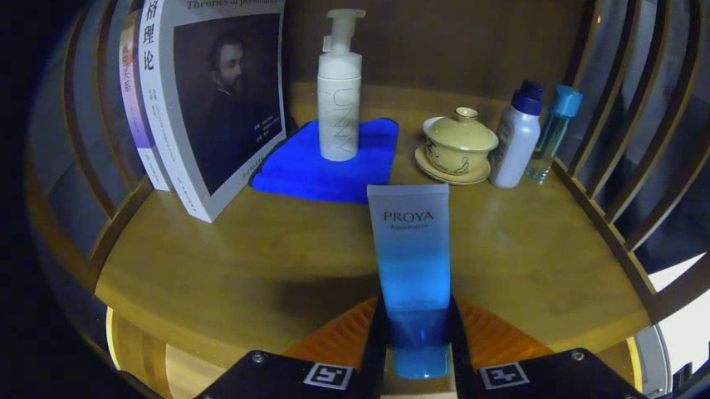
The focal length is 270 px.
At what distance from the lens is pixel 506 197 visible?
0.859ft

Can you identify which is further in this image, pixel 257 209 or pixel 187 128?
pixel 257 209

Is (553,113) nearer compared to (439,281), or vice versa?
(439,281)

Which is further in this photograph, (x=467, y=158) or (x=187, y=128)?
(x=467, y=158)

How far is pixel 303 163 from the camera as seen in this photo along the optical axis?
27.1cm

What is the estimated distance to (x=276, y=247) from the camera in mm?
217

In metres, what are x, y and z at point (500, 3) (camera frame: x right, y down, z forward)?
(0.160, -0.280, 0.213)

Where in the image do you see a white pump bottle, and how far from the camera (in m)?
(339, 95), 0.238 m

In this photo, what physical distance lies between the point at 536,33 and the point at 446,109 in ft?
0.603

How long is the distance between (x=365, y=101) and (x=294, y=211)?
200 mm

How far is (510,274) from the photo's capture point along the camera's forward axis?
0.610 feet

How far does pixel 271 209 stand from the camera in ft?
0.826

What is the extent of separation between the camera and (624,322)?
0.388 ft

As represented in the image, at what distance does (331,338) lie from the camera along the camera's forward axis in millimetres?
97

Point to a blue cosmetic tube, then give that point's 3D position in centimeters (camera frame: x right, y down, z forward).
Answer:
(410, 265), at (2.2, 3.2, 10.8)

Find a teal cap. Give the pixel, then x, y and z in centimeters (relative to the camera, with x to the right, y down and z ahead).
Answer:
(567, 101), at (22.1, -12.1, 20.6)

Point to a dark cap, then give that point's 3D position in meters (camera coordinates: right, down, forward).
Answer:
[528,100], at (0.160, -0.108, 0.203)

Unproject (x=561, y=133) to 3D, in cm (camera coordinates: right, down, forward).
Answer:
(23.4, -8.7, 23.8)

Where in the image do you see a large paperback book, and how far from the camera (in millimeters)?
(214, 83), 186 millimeters

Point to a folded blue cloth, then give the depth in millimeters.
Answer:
[327,168], 267 millimeters

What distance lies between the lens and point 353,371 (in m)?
0.068

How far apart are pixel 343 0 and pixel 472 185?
30.4cm

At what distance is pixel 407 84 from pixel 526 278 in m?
0.295
